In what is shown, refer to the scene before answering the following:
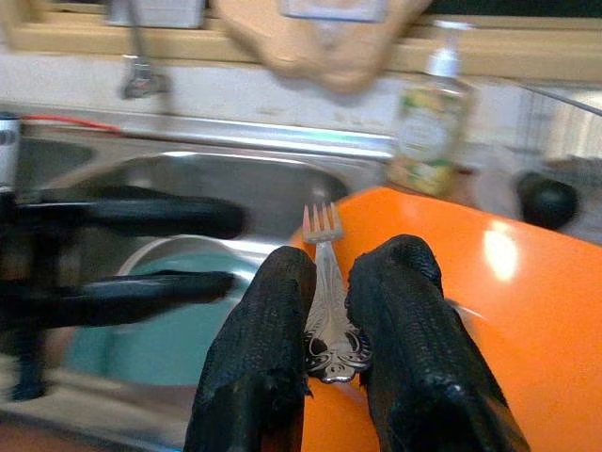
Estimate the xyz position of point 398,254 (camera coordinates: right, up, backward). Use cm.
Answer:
(2.3, -0.8, -8.8)

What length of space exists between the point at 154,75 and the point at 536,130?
556 mm

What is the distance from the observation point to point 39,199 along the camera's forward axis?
14.4 centimetres

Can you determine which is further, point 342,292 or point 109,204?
point 109,204

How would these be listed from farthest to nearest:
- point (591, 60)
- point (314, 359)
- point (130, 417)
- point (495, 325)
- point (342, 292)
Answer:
point (591, 60) → point (495, 325) → point (130, 417) → point (342, 292) → point (314, 359)

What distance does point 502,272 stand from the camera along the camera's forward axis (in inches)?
9.73

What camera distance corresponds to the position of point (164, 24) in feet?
1.993

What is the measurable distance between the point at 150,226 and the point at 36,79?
72.0 cm

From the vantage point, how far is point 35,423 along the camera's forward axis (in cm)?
19.6

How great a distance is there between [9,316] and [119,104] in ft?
1.999

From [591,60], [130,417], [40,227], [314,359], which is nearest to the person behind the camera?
[314,359]

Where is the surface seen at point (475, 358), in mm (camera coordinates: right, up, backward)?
(28, -22, -61)

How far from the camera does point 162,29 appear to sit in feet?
2.002

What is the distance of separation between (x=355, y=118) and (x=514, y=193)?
26.5 centimetres

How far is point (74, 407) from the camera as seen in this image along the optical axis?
0.201 meters

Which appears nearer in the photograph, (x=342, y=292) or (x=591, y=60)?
(x=342, y=292)

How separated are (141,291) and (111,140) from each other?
542 millimetres

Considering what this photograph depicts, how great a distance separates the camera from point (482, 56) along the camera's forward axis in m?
0.500

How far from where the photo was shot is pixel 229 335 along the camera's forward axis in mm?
66

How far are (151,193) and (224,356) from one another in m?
0.113

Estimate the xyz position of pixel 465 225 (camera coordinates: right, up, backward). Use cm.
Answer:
(11.6, -0.3, -26.5)

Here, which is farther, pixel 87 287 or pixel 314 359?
pixel 87 287

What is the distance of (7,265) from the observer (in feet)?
0.452
